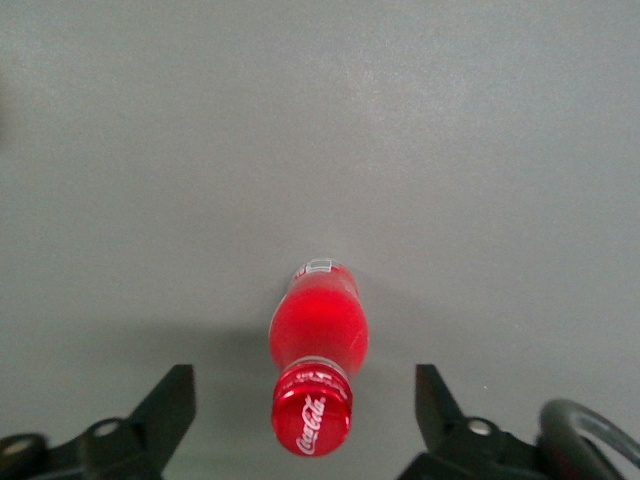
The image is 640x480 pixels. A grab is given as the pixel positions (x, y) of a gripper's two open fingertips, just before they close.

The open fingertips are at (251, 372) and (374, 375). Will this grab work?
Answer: Yes

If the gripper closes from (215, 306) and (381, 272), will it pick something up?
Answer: No

